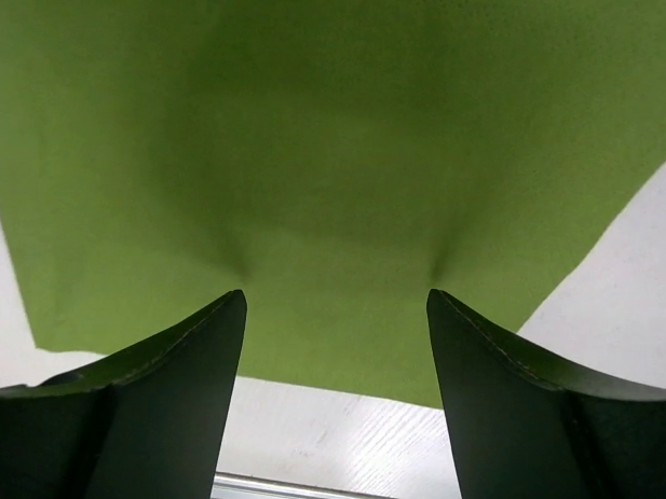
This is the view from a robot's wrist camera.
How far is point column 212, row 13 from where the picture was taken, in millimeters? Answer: 100 millimeters
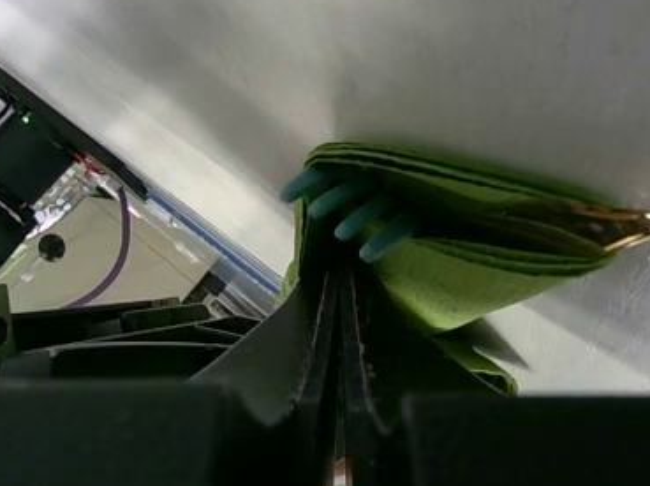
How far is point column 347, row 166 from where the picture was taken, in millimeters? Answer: 126 millimeters
